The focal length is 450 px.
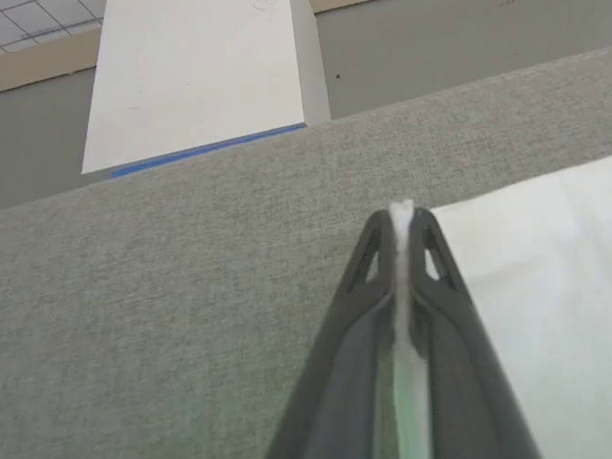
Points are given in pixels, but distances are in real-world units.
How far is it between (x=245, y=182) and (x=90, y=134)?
1.246ft

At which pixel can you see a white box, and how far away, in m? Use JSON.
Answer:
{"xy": [194, 54], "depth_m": 0.473}

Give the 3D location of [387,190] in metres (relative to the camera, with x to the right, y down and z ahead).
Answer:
(0.025, -0.012, 0.137)

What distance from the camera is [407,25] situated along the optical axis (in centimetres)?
58.1

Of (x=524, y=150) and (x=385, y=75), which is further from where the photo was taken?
(x=385, y=75)

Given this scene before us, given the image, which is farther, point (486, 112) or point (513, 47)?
point (513, 47)

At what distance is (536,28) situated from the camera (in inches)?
20.51

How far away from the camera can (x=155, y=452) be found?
0.126 meters

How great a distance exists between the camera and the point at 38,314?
156 mm

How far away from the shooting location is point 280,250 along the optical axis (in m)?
0.139

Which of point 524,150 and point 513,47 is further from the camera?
point 513,47

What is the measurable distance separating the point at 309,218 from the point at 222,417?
5.8cm

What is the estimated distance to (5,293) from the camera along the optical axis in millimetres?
164

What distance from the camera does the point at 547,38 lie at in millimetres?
511

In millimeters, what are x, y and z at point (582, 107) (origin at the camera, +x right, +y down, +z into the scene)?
(89, -40, 132)

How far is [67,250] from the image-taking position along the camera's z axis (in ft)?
0.544

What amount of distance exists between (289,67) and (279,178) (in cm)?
31.5

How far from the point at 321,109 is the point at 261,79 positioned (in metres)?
0.096
